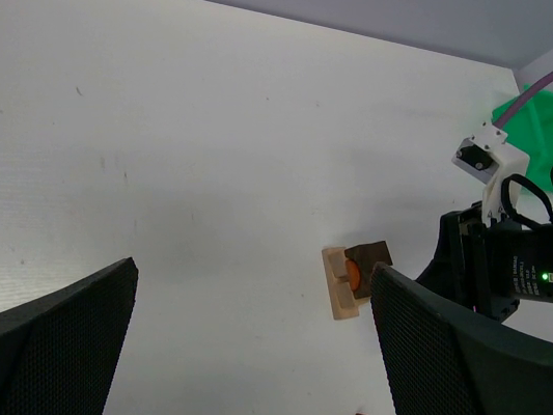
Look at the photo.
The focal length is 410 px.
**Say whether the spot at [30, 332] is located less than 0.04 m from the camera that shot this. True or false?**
false

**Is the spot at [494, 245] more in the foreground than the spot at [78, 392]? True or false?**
false

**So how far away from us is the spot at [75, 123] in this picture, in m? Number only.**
0.439

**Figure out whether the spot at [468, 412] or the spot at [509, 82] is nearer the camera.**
spot at [468, 412]

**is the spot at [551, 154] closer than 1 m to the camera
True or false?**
true

